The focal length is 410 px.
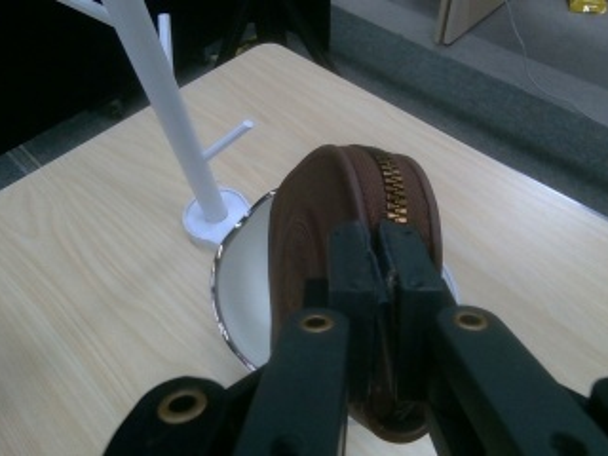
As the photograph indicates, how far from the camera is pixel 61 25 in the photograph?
1092 mm

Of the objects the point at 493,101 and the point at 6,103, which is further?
the point at 493,101

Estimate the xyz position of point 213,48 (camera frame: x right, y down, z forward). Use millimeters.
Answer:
(-323, -648, 1510)

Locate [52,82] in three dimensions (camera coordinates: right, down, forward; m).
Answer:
(-0.686, -0.398, 1.171)

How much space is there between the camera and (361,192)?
12.4cm

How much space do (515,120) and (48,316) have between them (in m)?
1.454

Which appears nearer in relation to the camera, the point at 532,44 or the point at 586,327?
the point at 586,327

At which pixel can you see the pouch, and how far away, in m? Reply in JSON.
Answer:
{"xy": [358, 208], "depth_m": 0.118}

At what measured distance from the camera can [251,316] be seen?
26.4 cm

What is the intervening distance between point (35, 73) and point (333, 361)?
135.2cm

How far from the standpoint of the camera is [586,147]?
50.48 inches

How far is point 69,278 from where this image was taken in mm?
365

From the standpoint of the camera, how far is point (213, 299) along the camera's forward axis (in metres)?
0.258

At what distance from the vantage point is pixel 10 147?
1.253 m

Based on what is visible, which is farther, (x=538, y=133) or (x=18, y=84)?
(x=538, y=133)

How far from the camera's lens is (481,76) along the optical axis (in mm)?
1509

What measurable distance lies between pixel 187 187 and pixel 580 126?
142.8 centimetres

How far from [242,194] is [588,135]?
138.0cm
